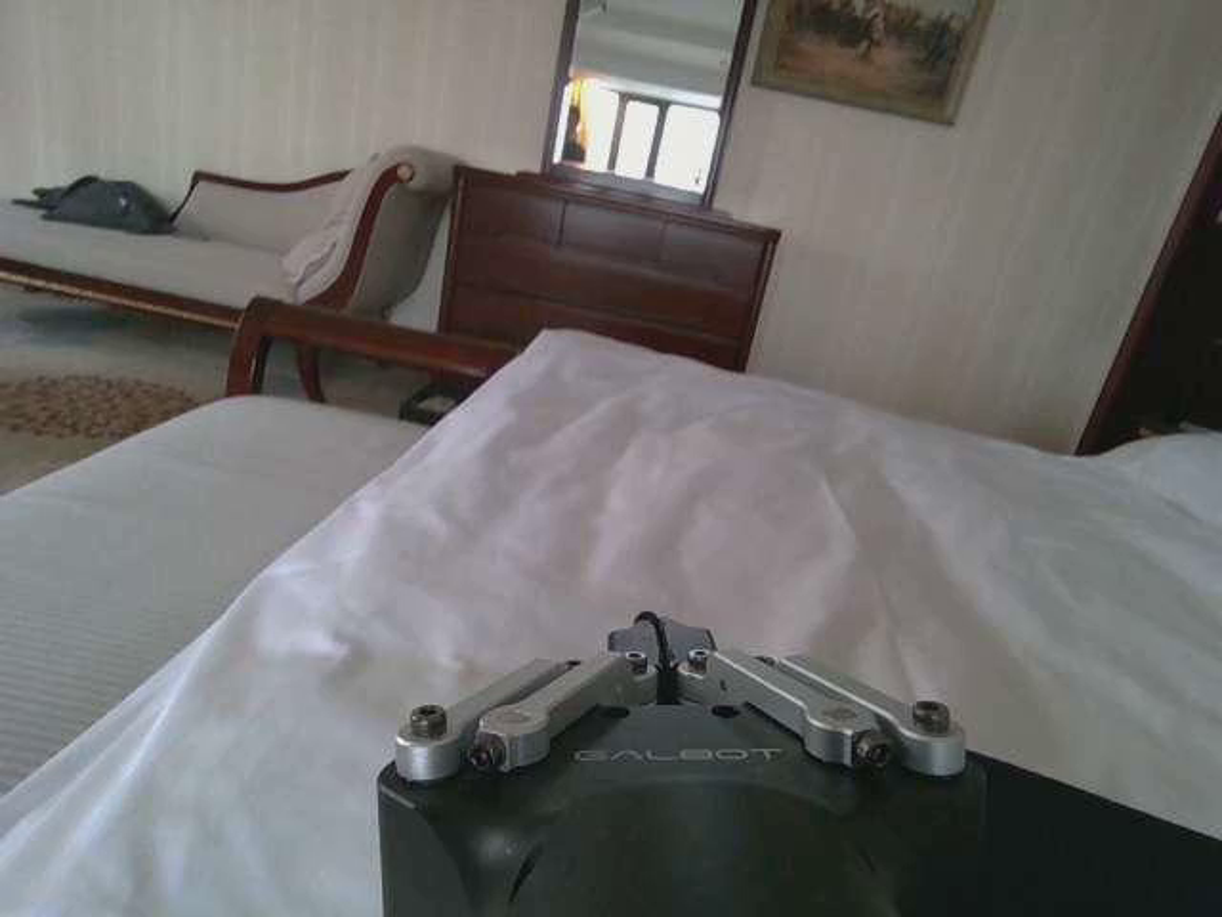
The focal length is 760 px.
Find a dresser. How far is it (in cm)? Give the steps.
Location: (548, 253)
Opposite edges: (449, 246), (760, 301)
Size in the image = √((760 - 449)² + (301 - 246)²) = 316 px
Actual size ≈ 113.1 cm
Distance from the camera = focal length × actual size / size in the image = 760 × 113.1 / 316 = 272.0 cm
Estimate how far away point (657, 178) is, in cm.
299.6
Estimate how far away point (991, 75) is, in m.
2.844
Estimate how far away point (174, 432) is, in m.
1.050
